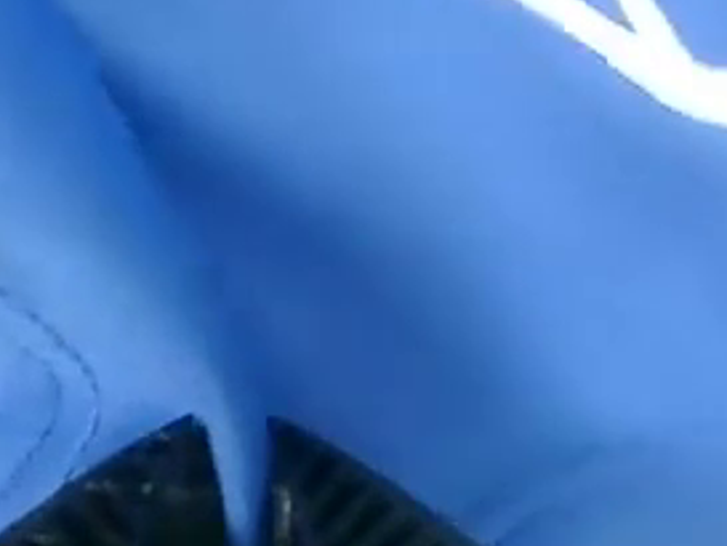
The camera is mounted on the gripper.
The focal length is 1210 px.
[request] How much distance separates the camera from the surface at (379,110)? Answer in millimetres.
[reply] 133
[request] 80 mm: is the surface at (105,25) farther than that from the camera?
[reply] yes
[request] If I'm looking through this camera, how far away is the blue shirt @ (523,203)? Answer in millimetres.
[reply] 137
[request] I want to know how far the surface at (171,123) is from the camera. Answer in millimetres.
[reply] 137
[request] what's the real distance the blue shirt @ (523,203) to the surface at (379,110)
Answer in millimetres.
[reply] 19
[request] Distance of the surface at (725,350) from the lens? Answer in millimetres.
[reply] 142
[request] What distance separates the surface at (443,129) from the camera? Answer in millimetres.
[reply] 134
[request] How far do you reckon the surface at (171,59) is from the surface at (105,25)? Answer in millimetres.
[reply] 8
